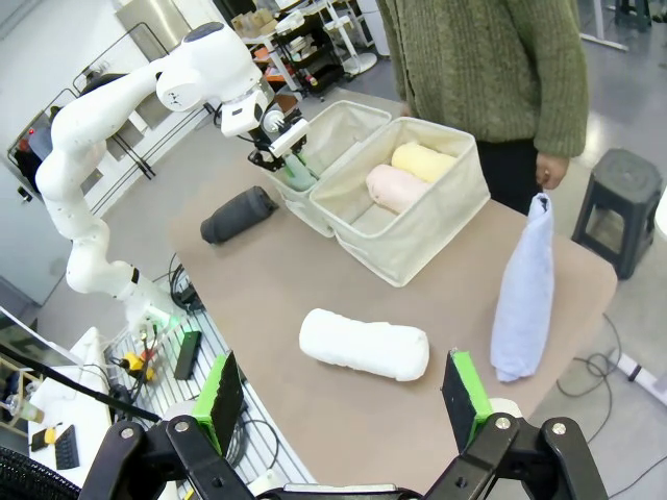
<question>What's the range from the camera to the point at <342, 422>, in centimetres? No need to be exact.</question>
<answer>59</answer>
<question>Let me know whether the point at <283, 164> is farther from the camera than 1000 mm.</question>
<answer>No.</answer>
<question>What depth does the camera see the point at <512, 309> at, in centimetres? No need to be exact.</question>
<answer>49</answer>
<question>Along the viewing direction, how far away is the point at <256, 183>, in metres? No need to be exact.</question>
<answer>1.11</answer>
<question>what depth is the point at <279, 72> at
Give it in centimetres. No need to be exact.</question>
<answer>328</answer>
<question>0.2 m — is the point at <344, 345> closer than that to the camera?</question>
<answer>No.</answer>
